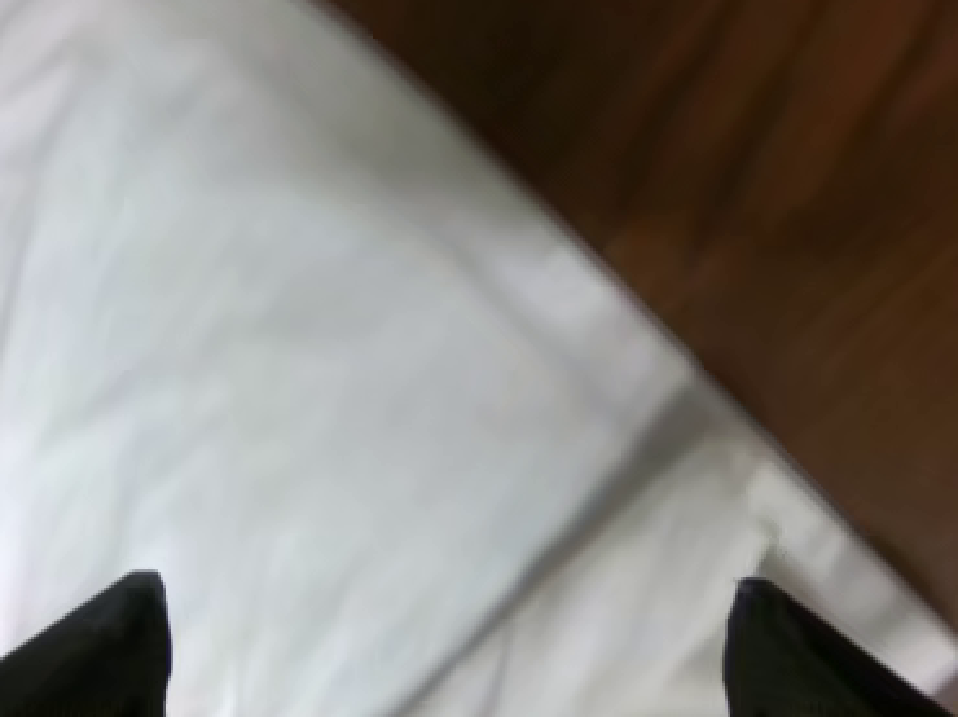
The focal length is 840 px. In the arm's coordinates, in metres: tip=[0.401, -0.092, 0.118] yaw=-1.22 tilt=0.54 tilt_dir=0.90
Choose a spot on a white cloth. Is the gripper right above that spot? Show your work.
White cloth: at (182, 330)
Where the gripper would land: (598, 487)
Error right in the image ≈ -0.124 m
Error up in the image ≈ 0.040 m
Image right, in the arm's axes = (cos(yaw), sin(yaw)) = (cos(-1.22), sin(-1.22)) = (0.344, -0.939)
Image up, in the arm's axes = (-sin(yaw), cos(yaw)) = (0.939, 0.344)
Move = error right * image right + error up * image up = -0.124 * (0.344, -0.939) + 0.040 * (0.939, 0.344) = (-0.005, 0.130) m
New position = tip + move = (0.401, -0.092) + (-0.005, 0.130) = (0.396, 0.038) m
Distance to move = sqrt((-0.005)^2 + 0.130^2) = 0.130 m
Lined up (within 0.02 m)? 0.130 >= 0.02, so no
